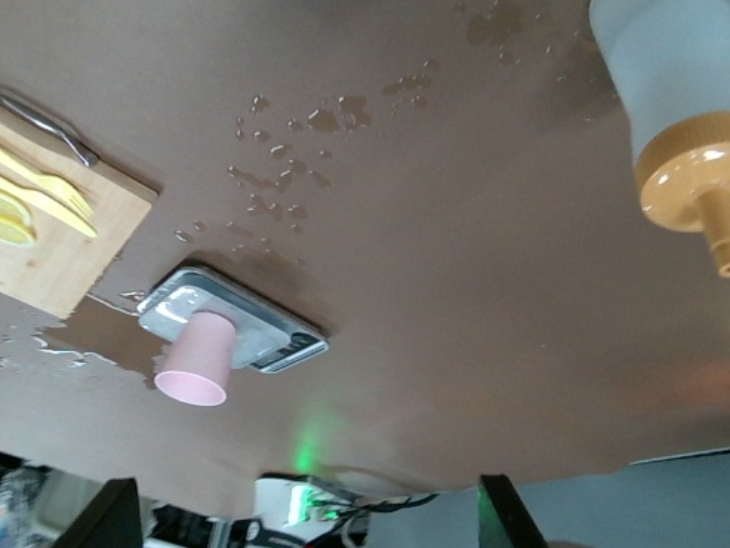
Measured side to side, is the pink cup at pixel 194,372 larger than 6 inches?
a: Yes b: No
b
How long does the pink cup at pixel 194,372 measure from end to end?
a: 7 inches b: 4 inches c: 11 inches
b
